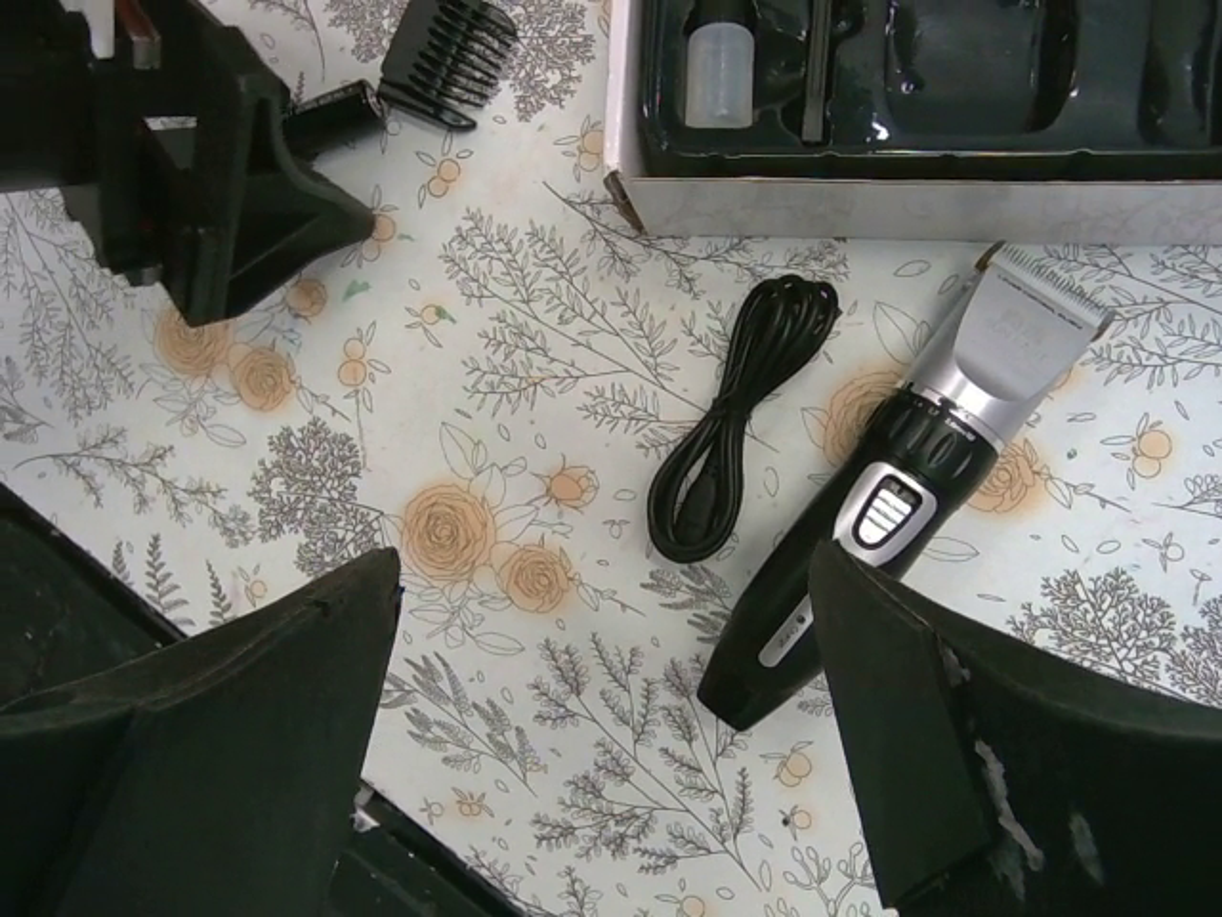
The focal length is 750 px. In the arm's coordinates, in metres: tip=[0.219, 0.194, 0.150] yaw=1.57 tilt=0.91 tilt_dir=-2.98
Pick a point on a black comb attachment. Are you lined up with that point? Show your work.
Black comb attachment: at (451, 46)
Going straight down, the gripper lands at: (682, 528)
Offset right in the image ≈ -0.089 m
Offset up in the image ≈ 0.189 m
Image right, in the arm's axes = (cos(yaw), sin(yaw)) = (cos(1.57), sin(1.57)) = (0.001, 1.000)
Image up, in the arm's axes = (-sin(yaw), cos(yaw)) = (-1.000, 0.001)
Move = offset right × image right + offset up × image up = -0.089 × (0.001, 1.000) + 0.189 × (-1.000, 0.001) = (-0.189, -0.089) m
Goal = tip + move = (0.219, 0.194) + (-0.189, -0.089) = (0.030, 0.105) m
Length of the move = √((-0.189)² + (-0.089)²) = 0.209 m
Lined up (within 0.02 m)? 0.209 ≥ 0.02, so no
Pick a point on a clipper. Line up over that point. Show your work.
Clipper: at (1024, 323)
Going straight down, the gripper lands at: (682, 528)
Offset right in the image ≈ 0.110 m
Offset up in the image ≈ 0.066 m
Image right, in the arm's axes = (cos(yaw), sin(yaw)) = (cos(1.57), sin(1.57)) = (0.001, 1.000)
Image up, in the arm's axes = (-sin(yaw), cos(yaw)) = (-1.000, 0.001)
Move = offset right × image right + offset up × image up = 0.110 × (0.001, 1.000) + 0.066 × (-1.000, 0.001) = (-0.066, 0.110) m
Goal = tip + move = (0.219, 0.194) + (-0.066, 0.110) = (0.153, 0.304) m
Length of the move = √((-0.066)² + 0.110²) = 0.128 m
Lined up already (within 0.02 m)? 0.128 ≥ 0.02, so no
